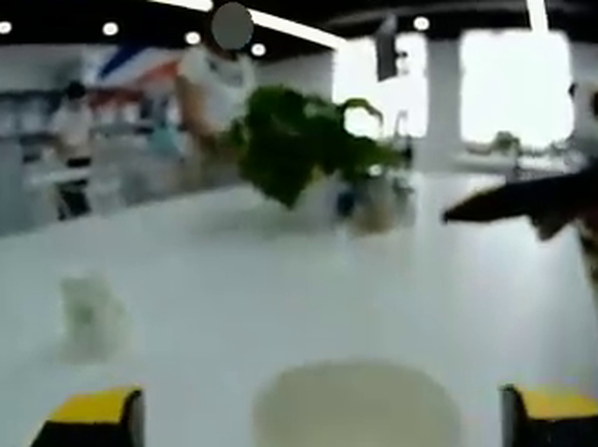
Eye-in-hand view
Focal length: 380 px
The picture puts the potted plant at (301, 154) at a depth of seventy-four centimetres.
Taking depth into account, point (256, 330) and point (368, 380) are twenty-eight centimetres apart.
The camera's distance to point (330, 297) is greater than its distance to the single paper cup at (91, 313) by sixteen centimetres.
